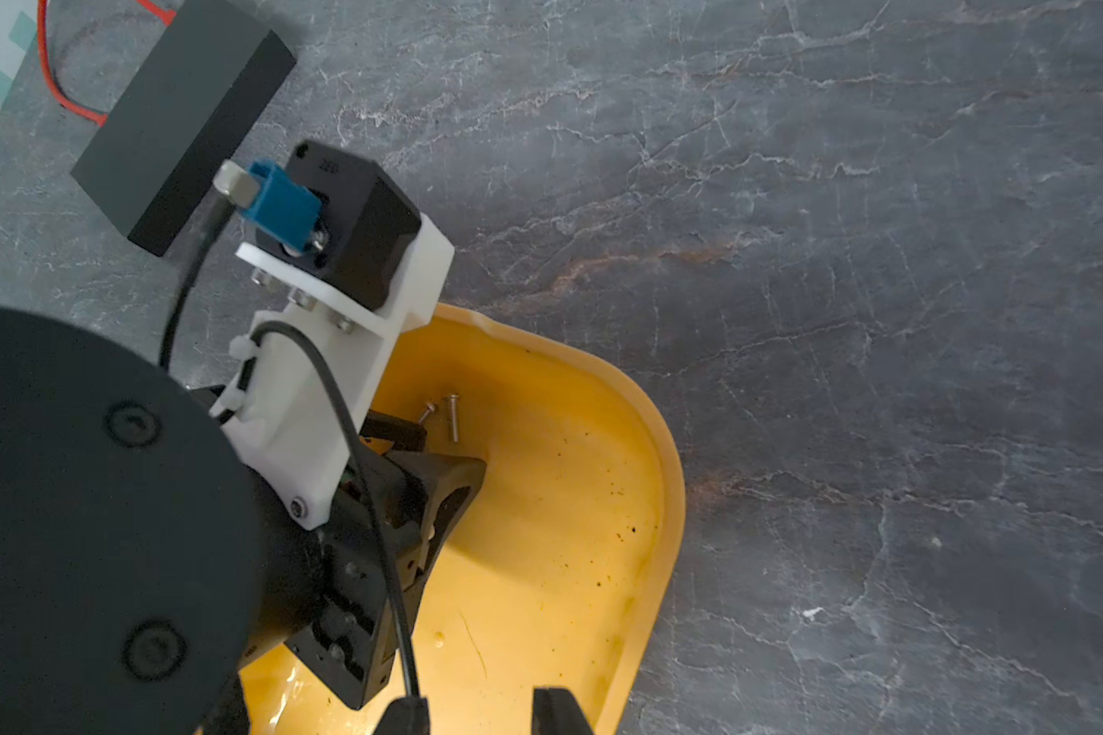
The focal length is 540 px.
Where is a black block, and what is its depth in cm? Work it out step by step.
Location: (206, 82)
Edge pixels: (111, 221), (250, 16)
Apparent size = √((250 − 111)² + (221 − 16)²) = 248 px
Real size ≈ 15.7 cm
Depth = focal length × real size / apparent size = 540 × 15.7 / 248 = 34.2 cm
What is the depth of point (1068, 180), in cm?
20.0
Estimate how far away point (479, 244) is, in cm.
28.5
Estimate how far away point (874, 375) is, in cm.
20.9
